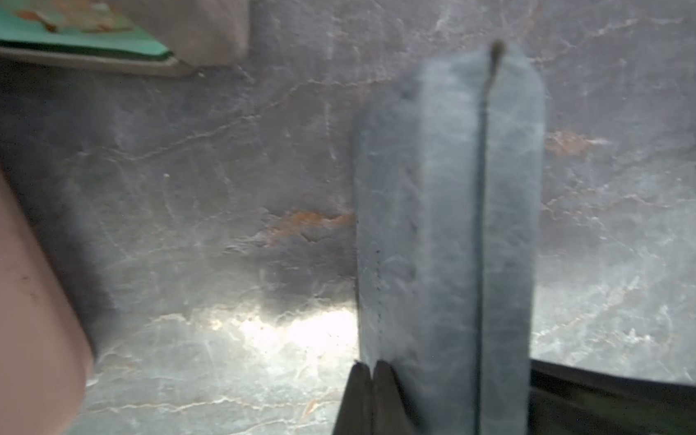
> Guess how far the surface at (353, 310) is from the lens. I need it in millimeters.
About 133 millimeters from the camera.
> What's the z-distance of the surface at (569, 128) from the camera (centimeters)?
Looks like 13.4 centimeters.
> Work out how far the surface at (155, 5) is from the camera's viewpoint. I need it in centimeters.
5.6 centimeters, roughly.
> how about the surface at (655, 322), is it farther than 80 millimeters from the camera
Yes.
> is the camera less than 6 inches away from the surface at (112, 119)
Yes.
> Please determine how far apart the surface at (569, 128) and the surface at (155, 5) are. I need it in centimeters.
~16.8 centimeters
